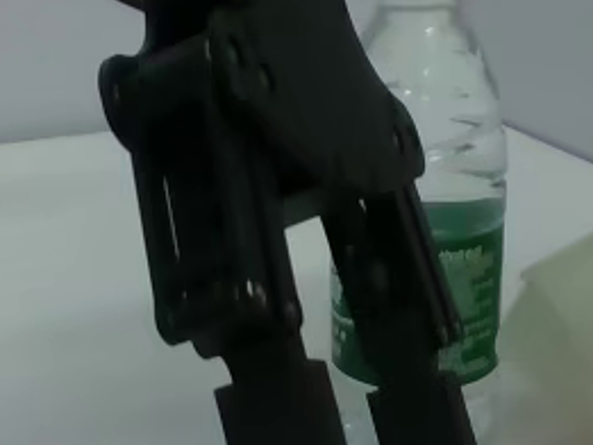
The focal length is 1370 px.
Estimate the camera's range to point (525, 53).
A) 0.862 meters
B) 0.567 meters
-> A) 0.862 meters
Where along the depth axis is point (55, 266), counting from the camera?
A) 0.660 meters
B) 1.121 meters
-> A) 0.660 meters
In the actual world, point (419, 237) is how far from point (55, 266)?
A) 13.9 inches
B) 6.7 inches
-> A) 13.9 inches
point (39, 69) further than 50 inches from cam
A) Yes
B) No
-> B) No
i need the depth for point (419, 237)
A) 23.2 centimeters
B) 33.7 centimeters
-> B) 33.7 centimeters
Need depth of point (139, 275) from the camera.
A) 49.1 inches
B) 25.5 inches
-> B) 25.5 inches
